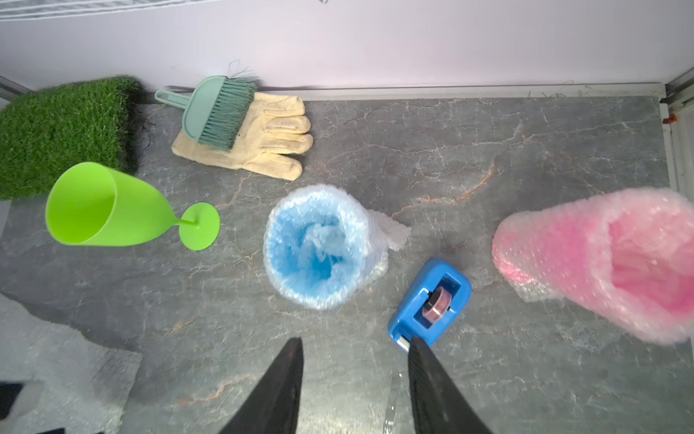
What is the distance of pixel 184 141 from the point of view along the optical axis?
0.44m

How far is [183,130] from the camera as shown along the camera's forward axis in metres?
0.44

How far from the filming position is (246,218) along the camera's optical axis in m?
0.41

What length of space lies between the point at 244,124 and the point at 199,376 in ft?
1.24

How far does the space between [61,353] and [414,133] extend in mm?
666

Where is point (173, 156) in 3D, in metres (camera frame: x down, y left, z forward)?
(-0.102, 0.312, 0.457)

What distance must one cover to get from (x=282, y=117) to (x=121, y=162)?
29.2 centimetres

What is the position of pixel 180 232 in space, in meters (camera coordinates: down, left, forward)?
(0.024, 0.279, 0.427)

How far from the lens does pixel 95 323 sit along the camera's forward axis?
42.8cm

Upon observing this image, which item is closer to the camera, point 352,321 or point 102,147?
point 352,321

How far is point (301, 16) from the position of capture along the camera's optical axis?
314mm

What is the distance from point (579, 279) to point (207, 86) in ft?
1.86

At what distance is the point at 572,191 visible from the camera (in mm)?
340

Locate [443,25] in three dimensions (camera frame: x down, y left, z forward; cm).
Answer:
(-21.8, -11.9, 29.9)

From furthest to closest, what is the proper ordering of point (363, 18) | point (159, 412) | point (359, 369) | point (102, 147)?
point (102, 147) → point (159, 412) → point (359, 369) → point (363, 18)

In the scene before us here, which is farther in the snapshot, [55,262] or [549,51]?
[55,262]

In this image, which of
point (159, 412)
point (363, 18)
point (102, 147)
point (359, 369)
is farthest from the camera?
point (102, 147)

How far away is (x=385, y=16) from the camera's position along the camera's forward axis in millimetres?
297

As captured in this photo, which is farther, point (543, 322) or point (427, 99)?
point (427, 99)

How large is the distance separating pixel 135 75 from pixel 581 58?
719 mm

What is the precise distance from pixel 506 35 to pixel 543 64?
83 mm

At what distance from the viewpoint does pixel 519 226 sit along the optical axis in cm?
26.9

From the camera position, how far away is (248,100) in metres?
0.43
